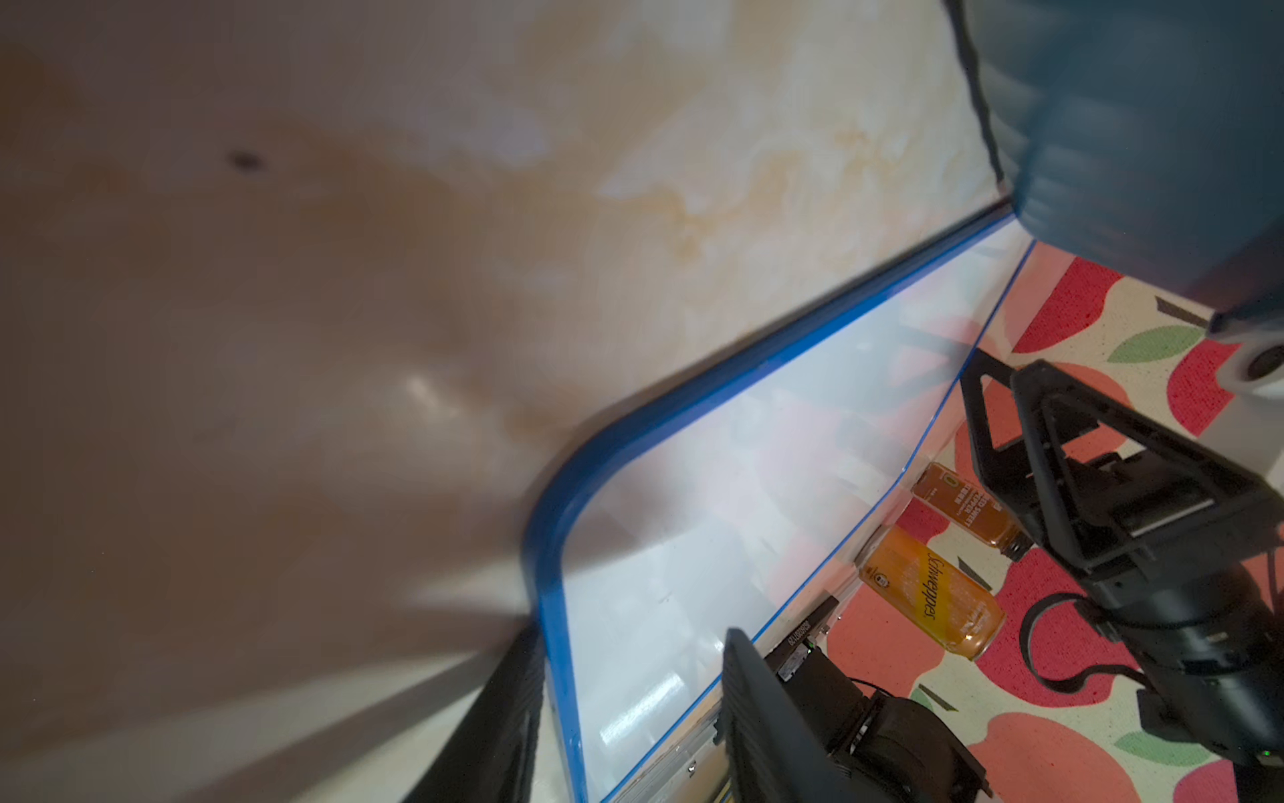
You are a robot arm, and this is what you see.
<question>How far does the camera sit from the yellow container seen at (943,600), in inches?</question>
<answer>From the viewpoint of this photo, the yellow container seen at (943,600) is 16.1 in away.</answer>
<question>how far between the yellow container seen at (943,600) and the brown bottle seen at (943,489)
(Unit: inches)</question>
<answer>The 3D distance between the yellow container seen at (943,600) and the brown bottle seen at (943,489) comes to 4.7 in.</answer>
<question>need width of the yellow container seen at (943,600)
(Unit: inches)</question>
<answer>To fit around the yellow container seen at (943,600), the fingers should spread 2.4 in.</answer>
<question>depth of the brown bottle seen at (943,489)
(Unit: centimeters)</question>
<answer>The distance from the camera to the brown bottle seen at (943,489) is 48.1 cm.</answer>
